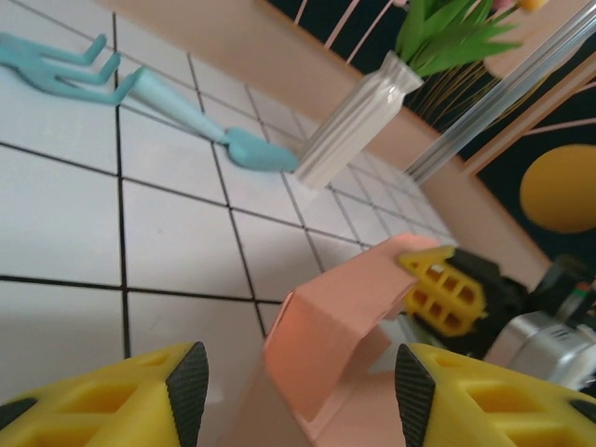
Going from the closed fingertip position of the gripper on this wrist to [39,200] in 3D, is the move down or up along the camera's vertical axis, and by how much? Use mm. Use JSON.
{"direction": "up", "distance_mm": 50}

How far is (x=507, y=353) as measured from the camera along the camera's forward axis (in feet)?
0.502

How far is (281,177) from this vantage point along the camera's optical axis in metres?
0.455

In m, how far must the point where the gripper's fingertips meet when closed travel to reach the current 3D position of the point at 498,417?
0.047

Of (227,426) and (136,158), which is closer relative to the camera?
(227,426)

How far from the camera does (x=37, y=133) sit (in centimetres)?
25.7

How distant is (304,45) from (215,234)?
433 mm

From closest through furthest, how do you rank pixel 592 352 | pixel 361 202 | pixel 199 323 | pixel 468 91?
pixel 592 352 → pixel 199 323 → pixel 361 202 → pixel 468 91

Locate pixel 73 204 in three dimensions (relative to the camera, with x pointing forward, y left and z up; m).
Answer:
(0.238, 0.145, 0.014)

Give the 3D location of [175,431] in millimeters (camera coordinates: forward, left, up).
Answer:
(74, 24, -42)

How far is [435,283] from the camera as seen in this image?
0.760ft

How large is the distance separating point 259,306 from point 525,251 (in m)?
0.664

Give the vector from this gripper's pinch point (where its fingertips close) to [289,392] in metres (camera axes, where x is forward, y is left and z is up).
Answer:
(0.073, 0.005, -0.041)

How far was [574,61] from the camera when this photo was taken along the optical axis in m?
0.752

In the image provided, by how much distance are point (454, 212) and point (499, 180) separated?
0.382 ft

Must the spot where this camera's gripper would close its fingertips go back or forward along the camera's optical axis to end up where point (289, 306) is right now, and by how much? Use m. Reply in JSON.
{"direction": "forward", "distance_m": 0.072}

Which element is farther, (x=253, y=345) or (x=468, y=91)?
(x=468, y=91)

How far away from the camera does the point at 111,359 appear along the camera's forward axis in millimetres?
192

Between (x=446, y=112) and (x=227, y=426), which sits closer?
(x=227, y=426)

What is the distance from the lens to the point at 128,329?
20.9 cm

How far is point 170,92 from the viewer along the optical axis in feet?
1.172

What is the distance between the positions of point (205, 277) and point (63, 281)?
0.093 m

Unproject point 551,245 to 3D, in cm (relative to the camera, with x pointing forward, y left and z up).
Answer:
(70.7, -49.5, -3.8)

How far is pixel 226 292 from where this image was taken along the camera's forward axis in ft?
0.902

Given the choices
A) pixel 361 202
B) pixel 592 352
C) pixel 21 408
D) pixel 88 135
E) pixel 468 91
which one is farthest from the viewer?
pixel 468 91

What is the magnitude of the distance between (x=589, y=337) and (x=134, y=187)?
298 millimetres

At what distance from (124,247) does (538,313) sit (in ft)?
0.789
